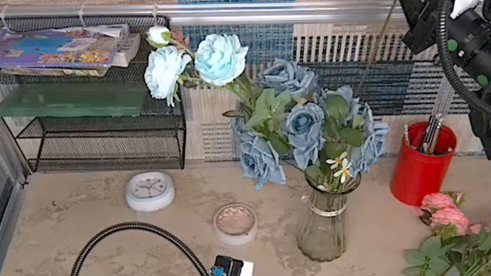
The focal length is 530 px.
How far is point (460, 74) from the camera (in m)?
1.098
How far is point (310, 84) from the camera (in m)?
0.810
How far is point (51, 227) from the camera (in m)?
1.125
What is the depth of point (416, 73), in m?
1.097
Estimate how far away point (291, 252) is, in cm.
107.2
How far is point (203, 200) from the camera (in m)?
1.167
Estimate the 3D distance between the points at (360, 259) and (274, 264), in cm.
17.3
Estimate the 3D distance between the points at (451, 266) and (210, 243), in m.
0.476
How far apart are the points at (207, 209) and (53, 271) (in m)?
0.339
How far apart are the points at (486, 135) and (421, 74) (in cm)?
53.1
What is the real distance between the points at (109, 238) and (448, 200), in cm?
71.4
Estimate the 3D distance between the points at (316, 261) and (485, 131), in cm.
49.8
